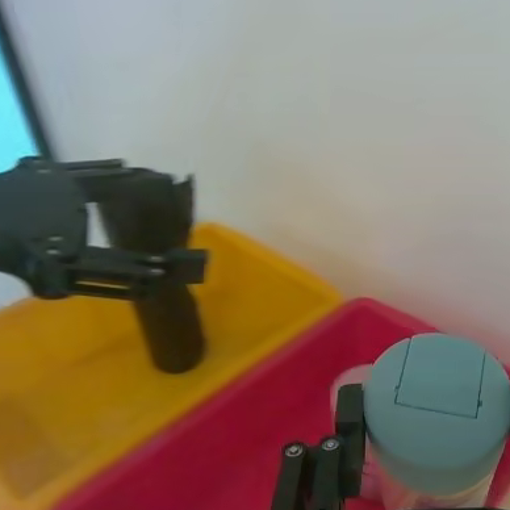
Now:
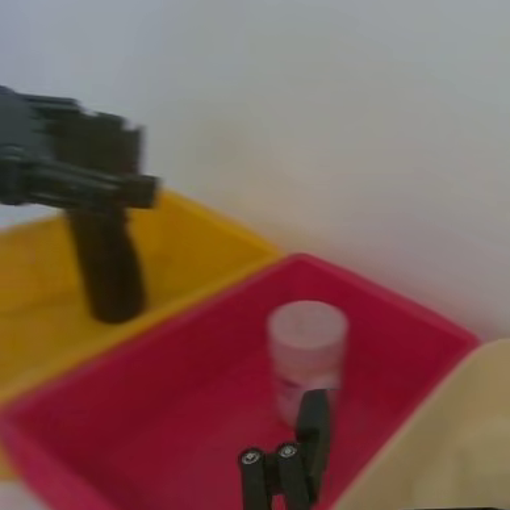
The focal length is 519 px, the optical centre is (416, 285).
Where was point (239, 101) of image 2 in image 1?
[402, 124]
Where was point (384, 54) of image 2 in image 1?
out of view
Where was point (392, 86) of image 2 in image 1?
out of view
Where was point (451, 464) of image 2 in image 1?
out of view
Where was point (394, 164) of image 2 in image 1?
out of view
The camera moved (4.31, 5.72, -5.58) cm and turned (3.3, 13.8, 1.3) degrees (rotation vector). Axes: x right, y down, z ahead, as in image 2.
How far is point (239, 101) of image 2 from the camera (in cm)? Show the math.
Match in image 1: (402, 124)
Lens distortion: small
Without the rotation = (402, 124) rotated by (-3.3, -13.8, -1.3) degrees = (271, 153)
Disparity in y = 153 - 101 = 52 px
Pixels from centre = 153 - 285 = -132 px
Depth = (focal length × move down - pixels from centre × move ahead) / disparity = (519 × 5.72 - (-132) × (-5.58)) / 52 = (2968.68 - 736.56) / 52 = 2232.12 / 52 = 42.9 cm
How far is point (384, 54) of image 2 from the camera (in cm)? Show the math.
Match in image 1: out of view, so can't triangulate
Depth ≈ 35.0 cm
